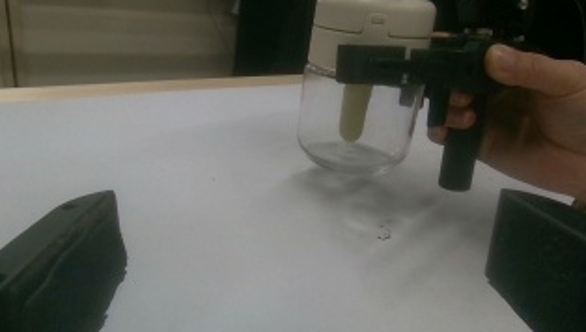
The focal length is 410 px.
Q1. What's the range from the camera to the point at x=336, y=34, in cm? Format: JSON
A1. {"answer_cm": 26.6}

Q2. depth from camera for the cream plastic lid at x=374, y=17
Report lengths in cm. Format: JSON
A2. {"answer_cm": 25.2}

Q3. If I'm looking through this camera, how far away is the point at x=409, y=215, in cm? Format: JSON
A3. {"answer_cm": 31.9}

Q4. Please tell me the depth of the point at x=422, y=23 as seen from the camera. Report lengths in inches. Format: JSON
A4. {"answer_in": 10.2}

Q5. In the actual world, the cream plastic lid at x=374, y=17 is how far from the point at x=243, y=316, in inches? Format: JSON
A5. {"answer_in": 7.4}

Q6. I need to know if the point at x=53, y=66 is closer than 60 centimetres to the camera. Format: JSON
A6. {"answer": false}

